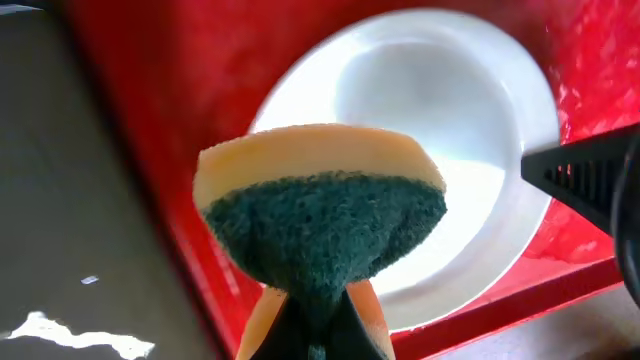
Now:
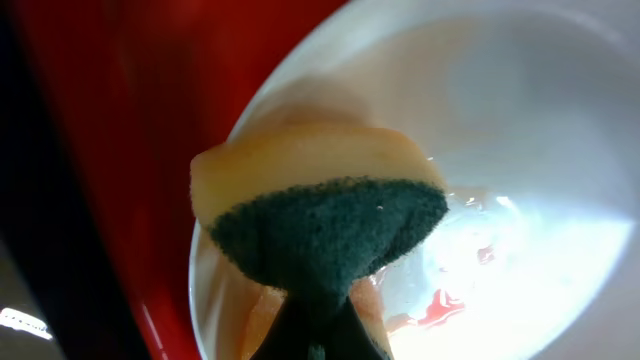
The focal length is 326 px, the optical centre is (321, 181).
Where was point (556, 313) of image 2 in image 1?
[444, 255]
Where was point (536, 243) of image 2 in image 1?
hidden
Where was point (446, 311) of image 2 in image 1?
hidden
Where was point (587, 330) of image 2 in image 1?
[465, 263]
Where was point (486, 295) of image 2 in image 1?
hidden
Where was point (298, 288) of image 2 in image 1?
on the gripper
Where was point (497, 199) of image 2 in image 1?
hidden
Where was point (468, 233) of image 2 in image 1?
hidden
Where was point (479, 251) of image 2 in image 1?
hidden
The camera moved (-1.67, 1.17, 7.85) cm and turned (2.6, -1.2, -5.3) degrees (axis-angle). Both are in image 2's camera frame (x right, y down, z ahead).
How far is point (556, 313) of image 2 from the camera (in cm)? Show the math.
Same point in image 1: (444, 255)
Lens distortion: small
Without the rotation = (444, 255) rotated by (-2.6, 1.2, 5.3) degrees = (445, 283)
Shift in x = 445 - 556 = -111 px
Pixels from centre = 445 - 321 = 124 px
Depth = (focal length * move right - pixels from centre * move ahead) / shift = (326 * (-1.67) - 124 * 7.85) / (-111) = (-544.42 - 973.4) / (-111) = -1517.82 / (-111) = 13.7 cm
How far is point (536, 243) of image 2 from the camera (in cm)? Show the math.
Same point in image 1: hidden, so can't triangulate
Depth: about 12.0 cm
